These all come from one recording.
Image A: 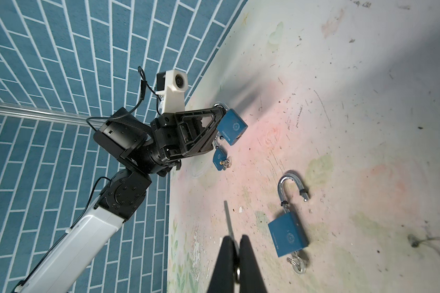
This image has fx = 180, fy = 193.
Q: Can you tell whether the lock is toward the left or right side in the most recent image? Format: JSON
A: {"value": "right"}
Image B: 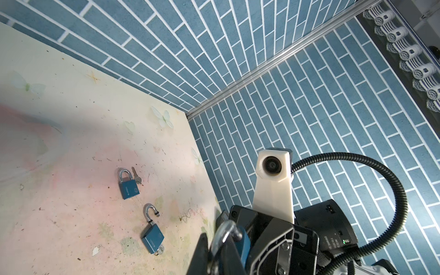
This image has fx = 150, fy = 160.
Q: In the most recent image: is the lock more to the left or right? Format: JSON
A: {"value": "left"}
